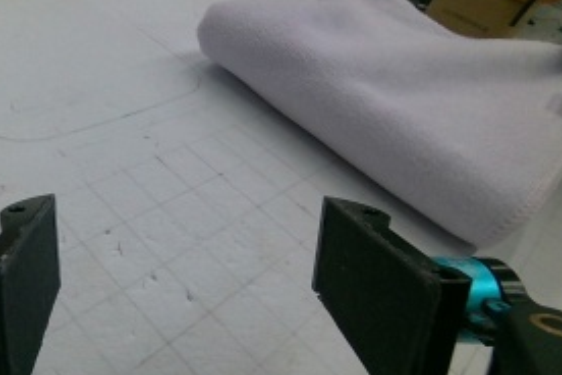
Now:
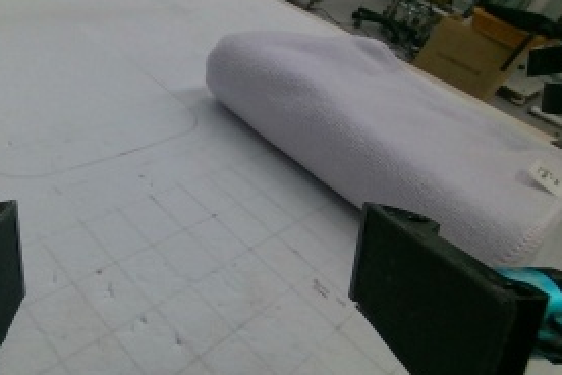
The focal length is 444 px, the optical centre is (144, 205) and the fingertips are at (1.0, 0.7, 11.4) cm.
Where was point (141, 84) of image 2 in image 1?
[142, 45]
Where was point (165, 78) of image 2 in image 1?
[167, 38]
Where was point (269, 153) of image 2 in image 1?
[273, 113]
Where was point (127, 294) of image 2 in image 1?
[136, 253]
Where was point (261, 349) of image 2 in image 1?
[272, 303]
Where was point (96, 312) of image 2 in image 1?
[106, 271]
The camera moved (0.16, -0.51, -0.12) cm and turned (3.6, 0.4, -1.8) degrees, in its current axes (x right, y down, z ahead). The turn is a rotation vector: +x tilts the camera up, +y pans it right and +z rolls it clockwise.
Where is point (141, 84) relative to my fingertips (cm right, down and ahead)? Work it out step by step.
In image 1: (142, 45)
Lens distortion: small
With the camera's turn undone = (142, 45) rotated by (-3.6, -0.4, 1.8) degrees = (143, 76)
Shift in y = 76 − 84 = -8 px, too small to triangulate
Depth by eye ≈ 29.5 cm
Right of the camera = (x − centre x) × depth / focal length = (141 − 144) × 29.5 / 444 = -0.2 cm
Down from the camera = (y − centre y) × depth / focal length = (84 − 205) × 29.5 / 444 = -8.0 cm
Offset = (right, down, depth) − fingertips = (-0.2, -8.0, 29.5) − (1.0, 0.7, 11.4) = (-1.2, -8.7, 18.1) cm
Would closing now pinch that exact spot? no
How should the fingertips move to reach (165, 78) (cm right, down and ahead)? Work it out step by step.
In image 1: (167, 38)
Lens distortion: small
With the camera's turn undone = (167, 38) rotated by (-3.6, -0.4, 1.8) degrees = (168, 70)
Shift in y = 70 − 78 = -8 px, too small to triangulate
Depth by eye ≈ 31.1 cm
Right of the camera = (x − centre x) × depth / focal length = (165 − 144) × 31.1 / 444 = 1.5 cm
Down from the camera = (y − centre y) × depth / focal length = (78 − 205) × 31.1 / 444 = -8.9 cm
Offset = (right, down, depth) − fingertips = (1.5, -8.9, 31.1) − (1.0, 0.7, 11.4) = (0.5, -9.6, 19.7) cm
Would closing now pinch that exact spot? no
